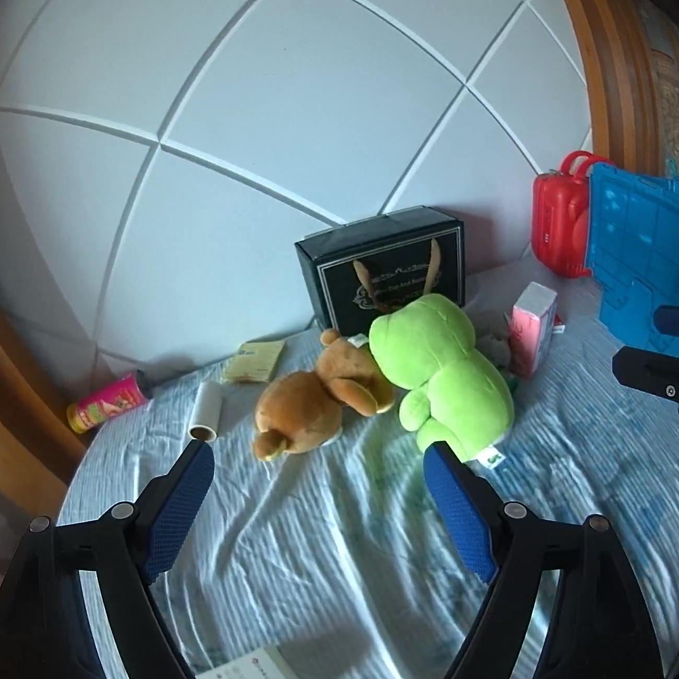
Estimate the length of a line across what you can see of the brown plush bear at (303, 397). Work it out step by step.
Actual size ~ 16.3 cm
Edges: (255, 422), (374, 361)
Size in the image = sqrt((374 - 255)**2 + (422 - 361)**2) = 134 px
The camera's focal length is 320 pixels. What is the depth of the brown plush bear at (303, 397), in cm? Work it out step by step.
Depth = focal length * actual size / size in the image = 320 * 16.3 / 134 = 38.9 cm
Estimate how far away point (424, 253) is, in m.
0.494
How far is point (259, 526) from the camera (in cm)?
35.5
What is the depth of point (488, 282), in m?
0.632
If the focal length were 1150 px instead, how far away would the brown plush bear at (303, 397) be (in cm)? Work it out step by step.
Depth = focal length * actual size / size in the image = 1150 * 16.3 / 134 = 139.9 cm
